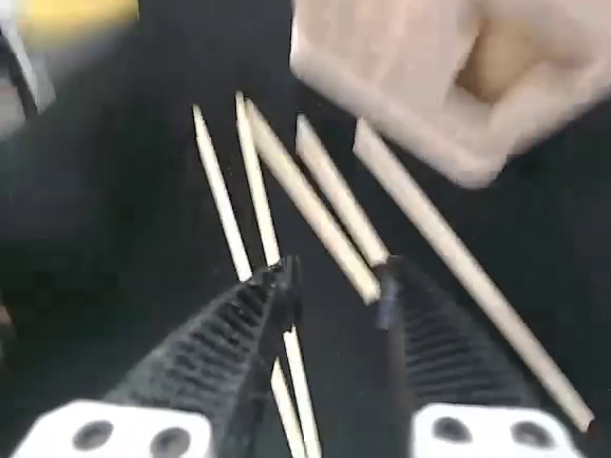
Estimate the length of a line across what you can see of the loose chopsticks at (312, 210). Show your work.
True size ≈ 11.5 cm
Endpoints: (247, 116), (374, 298)
Apparent size = √((374 - 247)² + (298 - 116)²) = 222 px
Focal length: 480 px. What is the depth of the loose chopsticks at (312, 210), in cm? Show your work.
Distance = focal length · true size / apparent size = 480 · 11.5 / 222 = 24.9 cm
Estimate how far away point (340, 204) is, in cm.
24.7
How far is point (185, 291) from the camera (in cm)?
23.7
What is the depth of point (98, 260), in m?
0.237
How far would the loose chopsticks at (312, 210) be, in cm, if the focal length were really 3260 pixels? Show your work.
Distance = focal length · true size / apparent size = 3260 · 11.5 / 222 = 168.9 cm
